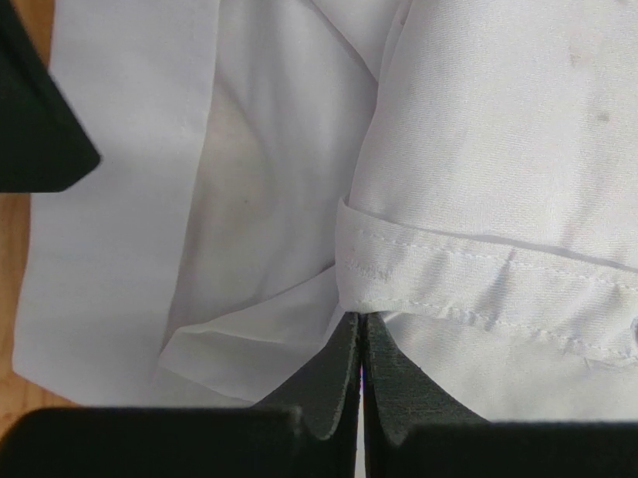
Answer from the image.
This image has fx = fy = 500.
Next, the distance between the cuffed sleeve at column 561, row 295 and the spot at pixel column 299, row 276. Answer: Roughly 8.7 cm.
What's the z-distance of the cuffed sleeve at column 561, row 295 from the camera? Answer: Roughly 15.6 cm.
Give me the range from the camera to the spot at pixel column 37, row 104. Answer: Roughly 9.8 cm.
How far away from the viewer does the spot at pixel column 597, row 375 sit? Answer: Roughly 17.3 cm.
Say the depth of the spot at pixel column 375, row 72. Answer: Roughly 15.2 cm.
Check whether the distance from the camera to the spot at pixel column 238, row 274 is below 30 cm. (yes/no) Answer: Yes.
